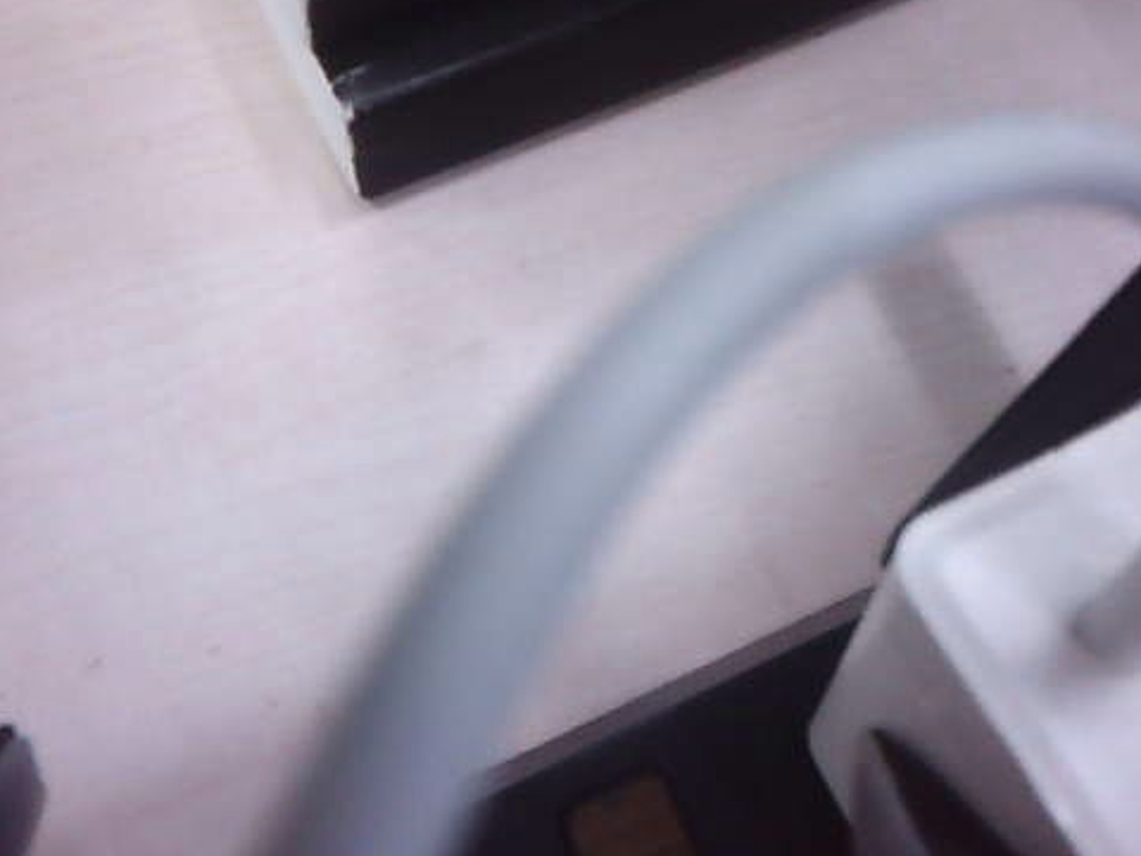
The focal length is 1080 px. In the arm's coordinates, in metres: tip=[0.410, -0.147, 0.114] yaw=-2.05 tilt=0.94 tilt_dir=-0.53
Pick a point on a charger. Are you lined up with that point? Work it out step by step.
Charger: pixel (1070, 685)
Going straight down, the gripper lands at: (443, 769)
Gap right in the picture ≈ 0.048 m
Gap up in the picture ≈ 0.005 m
Picture right, in the arm's axes = (cos(yaw), sin(yaw)) = (cos(-2.05), sin(-2.05)) = (-0.461, -0.887)
Picture up, in the arm's axes = (-sin(yaw), cos(yaw)) = (0.887, -0.461)
Move = gap right × picture right + gap up × picture up = 0.048 × (-0.461, -0.887) + 0.005 × (0.887, -0.461) = (-0.018, -0.045) m
Target = tip + move = (0.410, -0.147) + (-0.018, -0.045) = (0.392, -0.192) m
Distance to move = √((-0.018)² + (-0.045)²) = 0.048 m
Lined up (within 0.02 m)? 0.048 ≥ 0.02, so no
